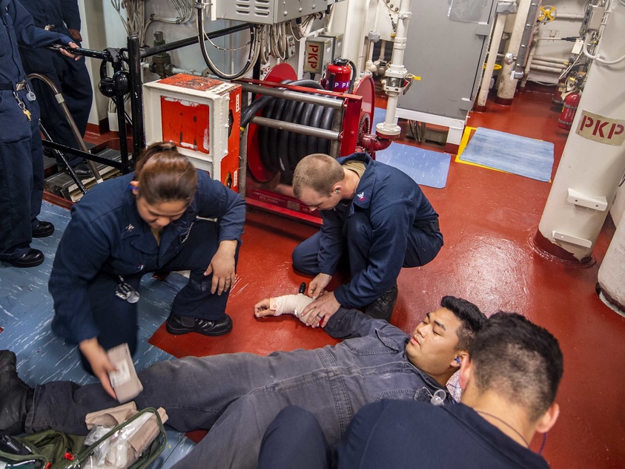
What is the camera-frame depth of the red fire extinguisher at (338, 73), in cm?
386.3
